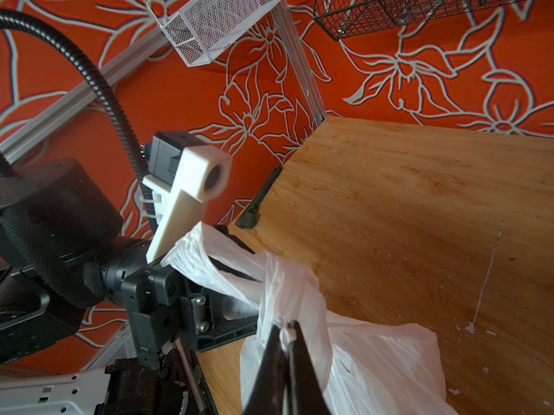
(1) From where the camera stands, is point x=529, y=95 or point x=347, y=108 closer?
[A] point x=529, y=95
[B] point x=347, y=108
Solution: [A] point x=529, y=95
(2) How far is point x=52, y=110 from me, looking through this camera?
[A] 330.7 cm
[B] 170.3 cm
[C] 45.2 cm
[D] 87.7 cm
Solution: [C] 45.2 cm
(3) Which has the larger distance to the camera, point x=41, y=302 or point x=385, y=250?
[A] point x=385, y=250
[B] point x=41, y=302
Solution: [A] point x=385, y=250
(4) How far is point x=74, y=76 from me, looking through this camera?
[A] 22.6 cm
[B] 46.8 cm
Solution: [B] 46.8 cm
(5) What distance is point x=249, y=235 from the camera at?
[A] 214.4 cm
[B] 63.8 cm
[C] 34.8 cm
[D] 117.0 cm
Solution: [B] 63.8 cm
